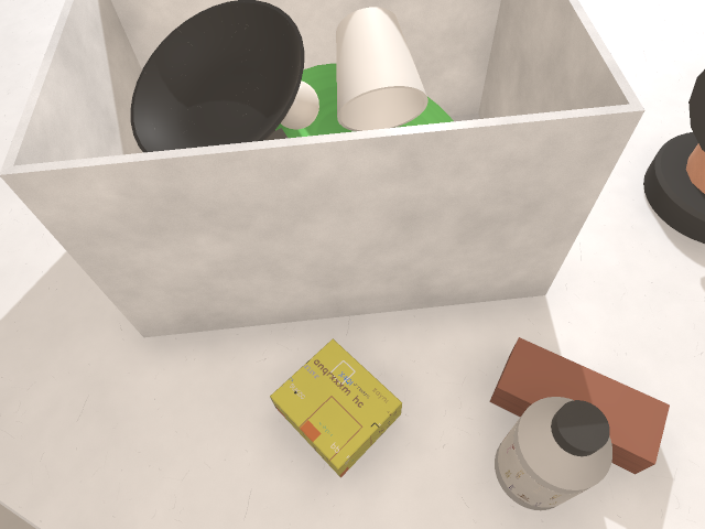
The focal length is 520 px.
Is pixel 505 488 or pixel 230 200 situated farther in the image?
pixel 505 488

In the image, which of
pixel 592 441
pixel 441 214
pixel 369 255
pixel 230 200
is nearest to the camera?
pixel 592 441

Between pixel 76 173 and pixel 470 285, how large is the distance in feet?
1.046

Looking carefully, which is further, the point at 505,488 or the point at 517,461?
the point at 505,488

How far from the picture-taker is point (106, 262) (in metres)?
0.381

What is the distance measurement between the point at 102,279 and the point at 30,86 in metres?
0.460

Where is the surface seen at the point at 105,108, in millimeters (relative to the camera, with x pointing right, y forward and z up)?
(-209, 437, 132)

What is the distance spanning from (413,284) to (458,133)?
0.564 ft

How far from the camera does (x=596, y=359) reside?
453 millimetres

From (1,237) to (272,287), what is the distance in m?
0.339

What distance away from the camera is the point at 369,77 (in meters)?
0.429

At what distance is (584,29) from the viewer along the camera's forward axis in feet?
1.161

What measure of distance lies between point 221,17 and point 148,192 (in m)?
0.191

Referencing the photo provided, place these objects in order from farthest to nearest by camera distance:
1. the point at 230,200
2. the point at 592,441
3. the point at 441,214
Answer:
the point at 441,214
the point at 230,200
the point at 592,441

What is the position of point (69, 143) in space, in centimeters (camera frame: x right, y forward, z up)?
(-20.3, 37.3, 8.7)

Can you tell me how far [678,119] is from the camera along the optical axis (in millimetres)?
610

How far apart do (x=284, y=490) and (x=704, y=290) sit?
420 millimetres

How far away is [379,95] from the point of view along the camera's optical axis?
50.2 cm

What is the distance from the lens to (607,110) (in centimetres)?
30.7

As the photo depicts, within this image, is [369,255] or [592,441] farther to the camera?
[369,255]

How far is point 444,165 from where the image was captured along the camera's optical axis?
0.329m

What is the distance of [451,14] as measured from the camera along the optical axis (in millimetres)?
516

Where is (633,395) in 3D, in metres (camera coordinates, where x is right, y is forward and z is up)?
(0.217, 0.399, -0.101)
